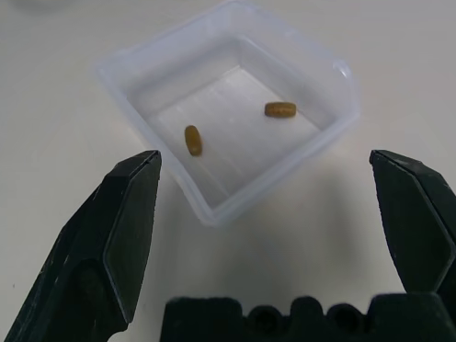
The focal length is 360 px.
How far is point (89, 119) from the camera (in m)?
0.234
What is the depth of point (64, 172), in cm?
20.7
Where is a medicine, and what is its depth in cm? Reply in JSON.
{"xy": [280, 108], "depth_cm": 21.3}
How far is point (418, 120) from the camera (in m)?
0.202
